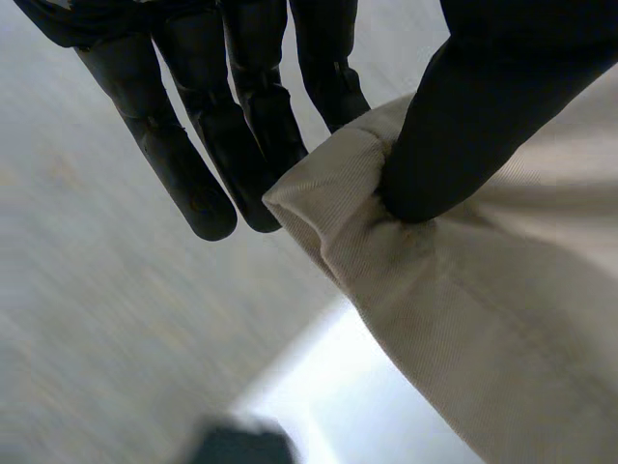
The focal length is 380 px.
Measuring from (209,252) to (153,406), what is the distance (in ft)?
0.740

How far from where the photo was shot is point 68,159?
477 mm

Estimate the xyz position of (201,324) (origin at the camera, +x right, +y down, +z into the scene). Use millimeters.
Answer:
(-153, 126, 535)

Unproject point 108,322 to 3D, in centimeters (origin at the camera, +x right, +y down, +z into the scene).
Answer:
(-26.7, 11.5, 49.9)

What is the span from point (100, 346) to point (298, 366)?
0.277 metres

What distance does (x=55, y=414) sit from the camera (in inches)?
19.10

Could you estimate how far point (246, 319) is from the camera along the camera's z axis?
554 millimetres

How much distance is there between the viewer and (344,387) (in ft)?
1.547

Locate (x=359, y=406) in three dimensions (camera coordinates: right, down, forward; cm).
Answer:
(5.6, 19.4, 42.8)

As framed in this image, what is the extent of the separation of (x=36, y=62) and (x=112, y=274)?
10.90 inches

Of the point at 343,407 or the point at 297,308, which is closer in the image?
the point at 343,407

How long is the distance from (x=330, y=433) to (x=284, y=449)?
57 mm

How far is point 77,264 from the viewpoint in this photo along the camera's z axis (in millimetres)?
485

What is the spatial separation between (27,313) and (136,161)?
234mm

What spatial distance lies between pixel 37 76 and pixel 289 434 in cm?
54.2

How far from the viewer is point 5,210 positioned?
0.460 m

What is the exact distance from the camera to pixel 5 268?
46.2 centimetres

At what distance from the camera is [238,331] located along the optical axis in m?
0.552

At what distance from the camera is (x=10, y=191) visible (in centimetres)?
46.0
